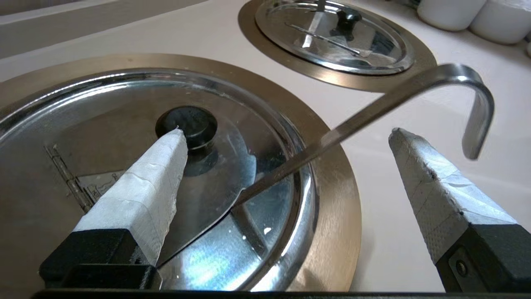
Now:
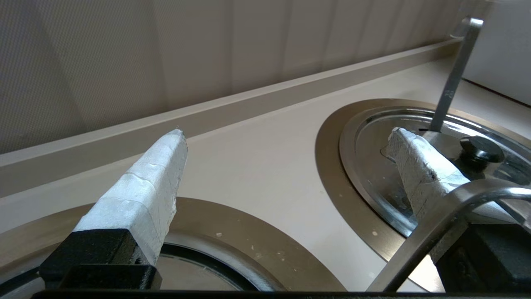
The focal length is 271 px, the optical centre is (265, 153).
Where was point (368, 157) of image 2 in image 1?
[278, 26]
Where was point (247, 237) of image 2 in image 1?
[208, 65]
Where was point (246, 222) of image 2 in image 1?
[205, 58]
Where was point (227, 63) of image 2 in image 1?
out of view
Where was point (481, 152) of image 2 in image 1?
[348, 15]
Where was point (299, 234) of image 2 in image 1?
[242, 64]
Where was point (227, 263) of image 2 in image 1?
[200, 76]
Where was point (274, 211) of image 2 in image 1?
[221, 55]
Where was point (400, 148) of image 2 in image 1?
on the gripper
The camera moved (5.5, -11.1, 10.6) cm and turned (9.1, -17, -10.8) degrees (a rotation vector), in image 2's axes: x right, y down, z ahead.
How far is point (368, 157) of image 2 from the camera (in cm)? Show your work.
Match in image 1: (278, 26)
Lens distortion: small
Without the rotation = (278, 26) rotated by (-9.1, 17, 10.8) degrees = (379, 81)
Parallax in y = 81 - 157 = -76 px
Pixels from centre = 81 - 153 = -72 px
Depth = (focal length × move down - pixels from centre × move ahead) / parallax = (271 × (-11.1) - (-72) × 10.6) / (-76) = (-3008.1 - (-763.2)) / (-76) = -2244.9 / (-76) = 29.5 cm
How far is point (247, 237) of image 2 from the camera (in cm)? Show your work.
Match in image 1: (208, 65)
Lens distortion: small
Without the rotation = (208, 65) rotated by (-9.1, 17, 10.8) degrees = (302, 110)
Parallax in y = 110 - 237 = -127 px
Pixels from centre = 110 - 153 = -43 px
Depth = (focal length × move down - pixels from centre × move ahead) / parallax = (271 × (-11.1) - (-43) × 10.6) / (-127) = (-3008.1 - (-455.8)) / (-127) = -2552.3 / (-127) = 20.1 cm
